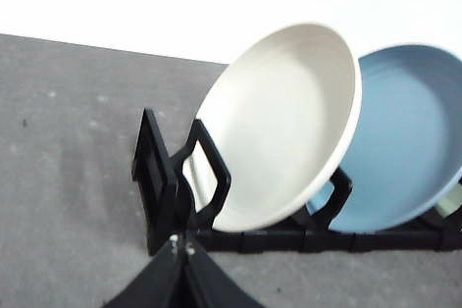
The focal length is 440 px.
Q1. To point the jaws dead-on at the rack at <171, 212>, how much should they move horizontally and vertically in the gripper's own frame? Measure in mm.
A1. 9 mm left / 92 mm down

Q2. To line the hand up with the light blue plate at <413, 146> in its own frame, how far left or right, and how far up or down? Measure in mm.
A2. 217 mm right / 62 mm down

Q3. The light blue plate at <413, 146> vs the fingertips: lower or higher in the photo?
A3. higher

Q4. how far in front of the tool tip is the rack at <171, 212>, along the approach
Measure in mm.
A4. 207 mm

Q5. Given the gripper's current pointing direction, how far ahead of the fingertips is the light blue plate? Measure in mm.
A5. 284 mm

